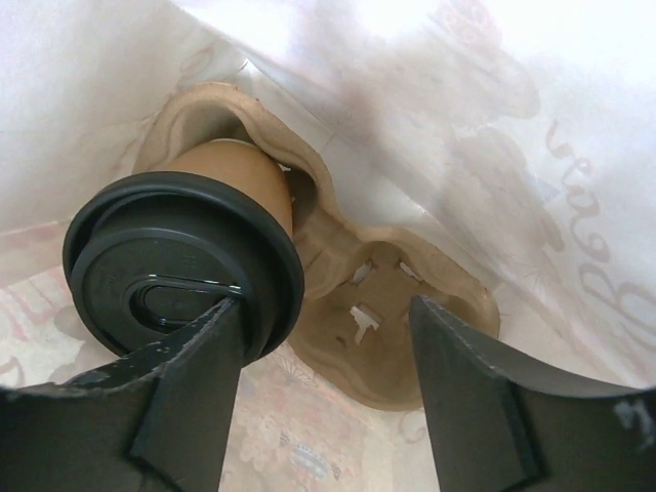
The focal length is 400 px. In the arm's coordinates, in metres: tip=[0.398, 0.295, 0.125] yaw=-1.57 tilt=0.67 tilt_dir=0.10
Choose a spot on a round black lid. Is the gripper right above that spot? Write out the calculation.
Round black lid: at (162, 245)
Going straight down, the gripper lands at: (340, 258)
Error right in the picture ≈ -0.052 m
Error up in the picture ≈ 0.024 m
Picture right, in the arm's axes = (cos(yaw), sin(yaw)) = (cos(-1.57), sin(-1.57)) = (0.001, -1.000)
Picture up, in the arm's axes = (-sin(yaw), cos(yaw)) = (1.000, 0.001)
Move = error right * picture right + error up * picture up = -0.052 * (0.001, -1.000) + 0.024 * (1.000, 0.001) = (0.024, 0.052) m
Goal = tip + move = (0.398, 0.295) + (0.024, 0.052) = (0.422, 0.347) m
Length of the move = sqrt(0.024^2 + 0.052^2) = 0.057 m
Lined up (within 0.02 m)? 0.057 >= 0.02, so no
